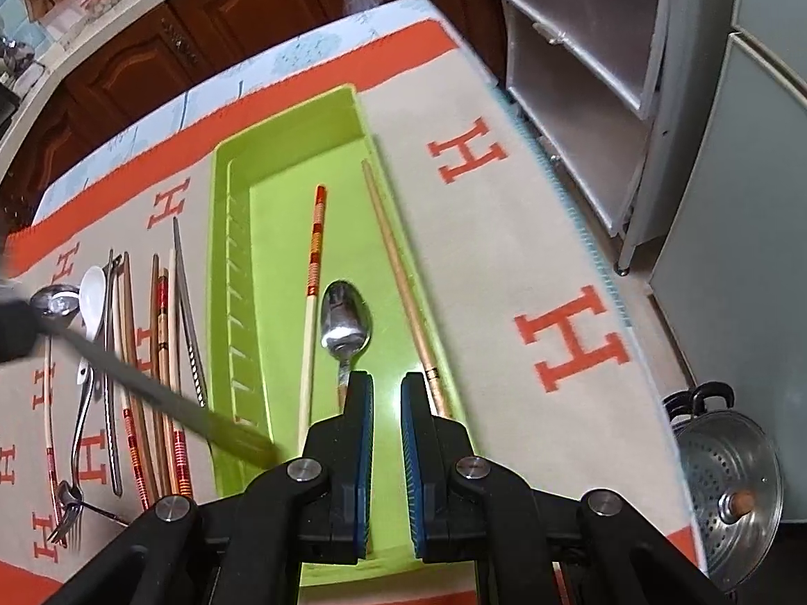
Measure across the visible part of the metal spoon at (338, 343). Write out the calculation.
Real size ≈ 2.5 cm
Edge pixels: (322, 344), (367, 343)
Size in the image = √((367 − 322)² + (344 − 343)²) = 45 px
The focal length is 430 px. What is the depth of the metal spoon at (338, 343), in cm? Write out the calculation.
Depth = focal length × real size ÷ size in the image = 430 × 2.5 ÷ 45 = 23.9 cm
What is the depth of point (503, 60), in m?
1.056
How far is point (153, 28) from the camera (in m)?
0.753
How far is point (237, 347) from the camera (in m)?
0.233
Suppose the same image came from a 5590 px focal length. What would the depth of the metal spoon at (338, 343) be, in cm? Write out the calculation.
Depth = focal length × real size ÷ size in the image = 5590 × 2.5 ÷ 45 = 310.6 cm
